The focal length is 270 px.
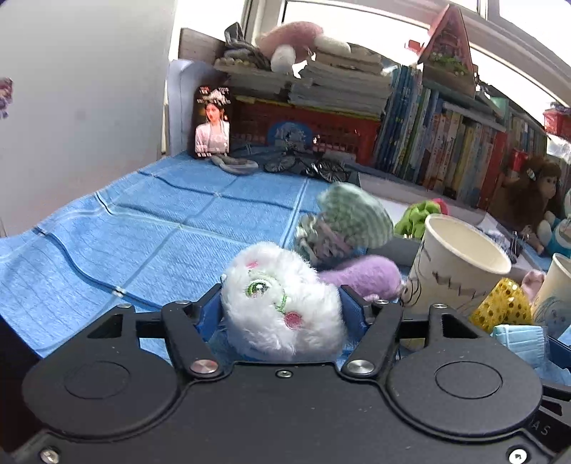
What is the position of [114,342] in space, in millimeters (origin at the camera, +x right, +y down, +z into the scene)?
(-50, 34, 61)

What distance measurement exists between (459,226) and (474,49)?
0.825m

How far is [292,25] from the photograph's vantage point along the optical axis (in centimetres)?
46.6

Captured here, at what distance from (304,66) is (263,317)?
1.770ft

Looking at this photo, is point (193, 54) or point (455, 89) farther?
point (455, 89)

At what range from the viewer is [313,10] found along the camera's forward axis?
2.105ft

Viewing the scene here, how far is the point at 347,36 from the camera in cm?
65.4

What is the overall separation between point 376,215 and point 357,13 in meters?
0.785

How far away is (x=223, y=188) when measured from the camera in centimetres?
38.3

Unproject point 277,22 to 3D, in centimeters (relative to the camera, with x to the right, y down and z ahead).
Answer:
(-2.0, -63.7, 66.1)

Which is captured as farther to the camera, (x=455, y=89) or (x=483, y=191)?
(x=483, y=191)

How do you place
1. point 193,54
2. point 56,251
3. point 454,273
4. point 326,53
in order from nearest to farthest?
1. point 454,273
2. point 56,251
3. point 193,54
4. point 326,53

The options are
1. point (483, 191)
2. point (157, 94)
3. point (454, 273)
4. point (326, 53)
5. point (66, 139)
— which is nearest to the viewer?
point (454, 273)

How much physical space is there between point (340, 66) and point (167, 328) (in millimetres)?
592

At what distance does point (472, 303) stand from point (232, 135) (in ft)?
1.910

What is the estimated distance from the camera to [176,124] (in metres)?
0.459

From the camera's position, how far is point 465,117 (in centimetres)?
51.8

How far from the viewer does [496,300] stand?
18.3cm

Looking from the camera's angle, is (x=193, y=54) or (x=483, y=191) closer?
(x=193, y=54)

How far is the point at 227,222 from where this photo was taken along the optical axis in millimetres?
299

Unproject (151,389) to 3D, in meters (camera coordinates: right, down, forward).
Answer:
(-0.030, 0.037, 0.047)

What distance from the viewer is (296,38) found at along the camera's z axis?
1.560ft

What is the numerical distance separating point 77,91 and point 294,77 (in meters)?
0.404
